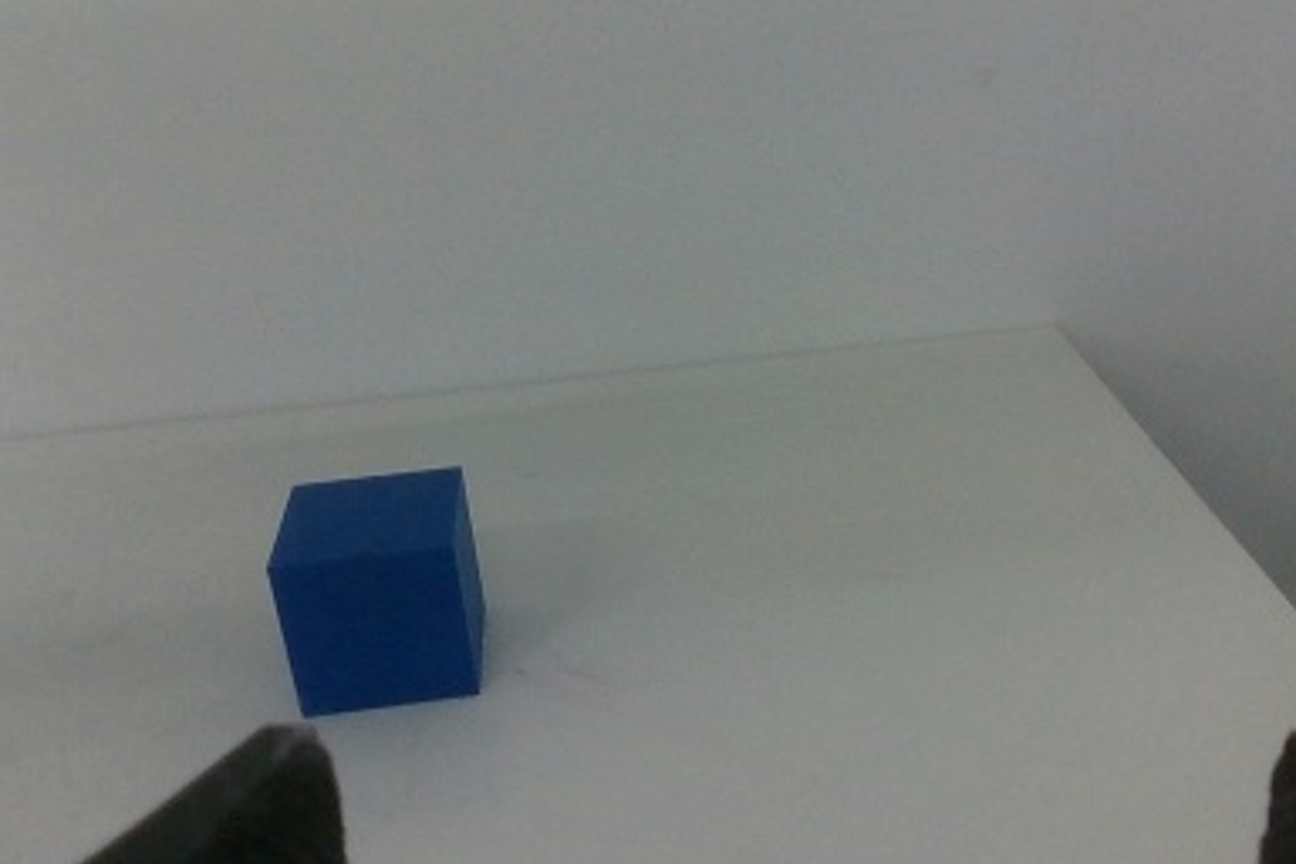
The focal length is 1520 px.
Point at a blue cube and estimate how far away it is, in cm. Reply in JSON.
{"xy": [376, 558], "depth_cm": 42.8}
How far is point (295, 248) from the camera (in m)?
0.636
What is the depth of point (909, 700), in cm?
43.6
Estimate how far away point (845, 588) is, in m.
0.493
